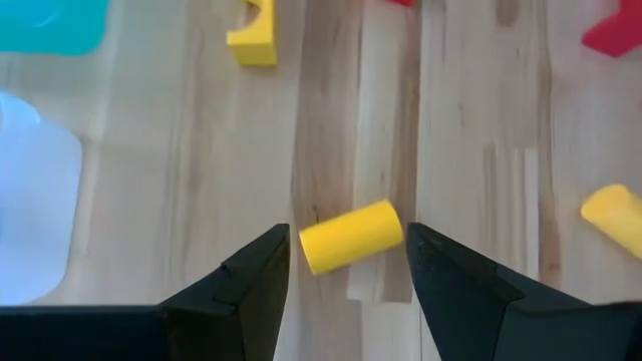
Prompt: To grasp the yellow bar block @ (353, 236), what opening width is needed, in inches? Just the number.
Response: 1.1

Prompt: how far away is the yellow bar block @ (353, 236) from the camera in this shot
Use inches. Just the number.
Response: 7.8

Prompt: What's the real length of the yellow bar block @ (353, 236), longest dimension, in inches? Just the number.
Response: 2.4

